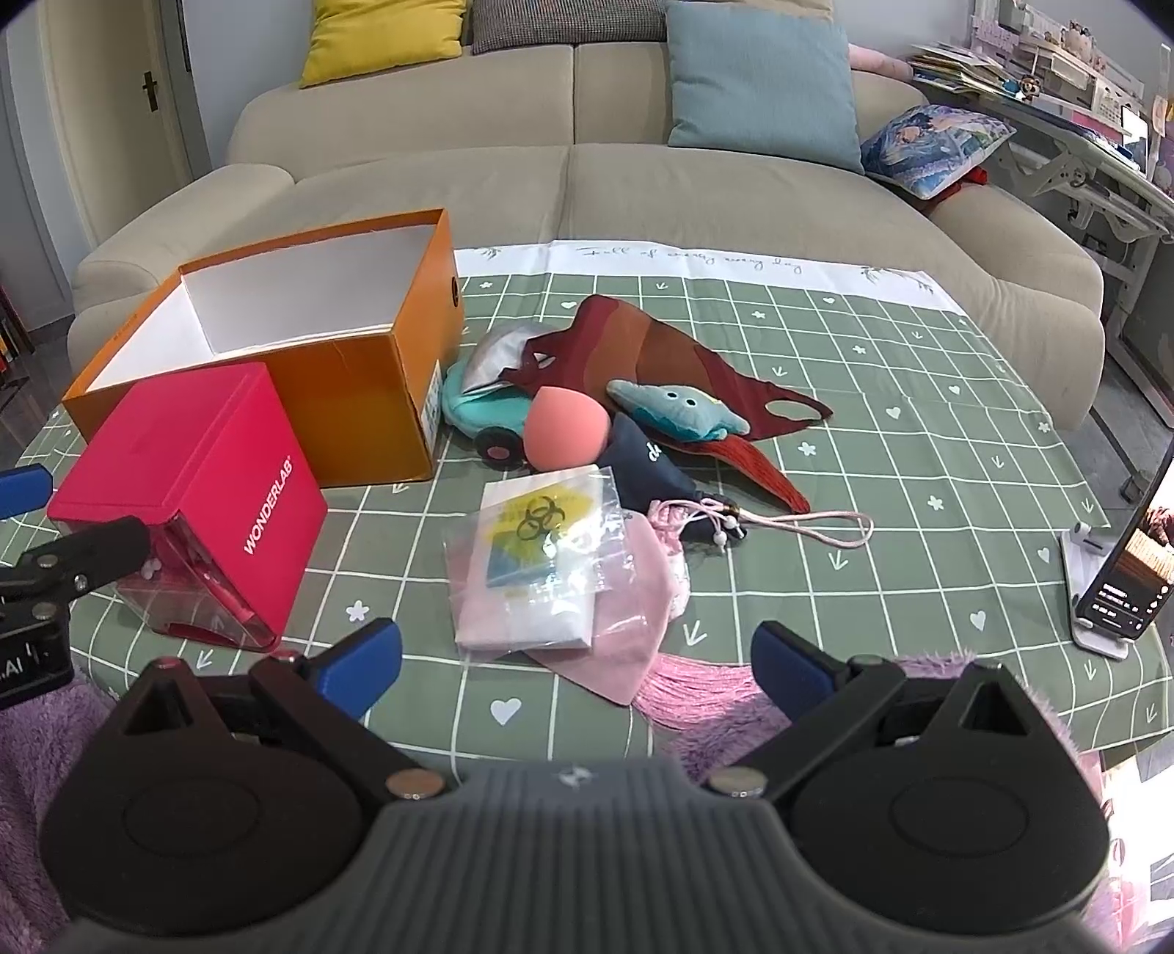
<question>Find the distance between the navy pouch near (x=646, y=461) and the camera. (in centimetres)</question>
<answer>around 29.1 cm</answer>
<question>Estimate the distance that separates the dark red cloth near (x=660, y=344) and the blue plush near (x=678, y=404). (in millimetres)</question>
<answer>around 110 mm</answer>
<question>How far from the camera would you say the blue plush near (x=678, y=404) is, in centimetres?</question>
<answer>around 32.1 cm</answer>
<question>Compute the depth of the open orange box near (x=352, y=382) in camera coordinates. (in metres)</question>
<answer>around 0.287 m</answer>
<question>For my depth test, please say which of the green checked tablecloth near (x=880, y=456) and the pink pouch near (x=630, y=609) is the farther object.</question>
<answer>the green checked tablecloth</answer>
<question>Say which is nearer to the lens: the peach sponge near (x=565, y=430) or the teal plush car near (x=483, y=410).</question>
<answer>the peach sponge</answer>
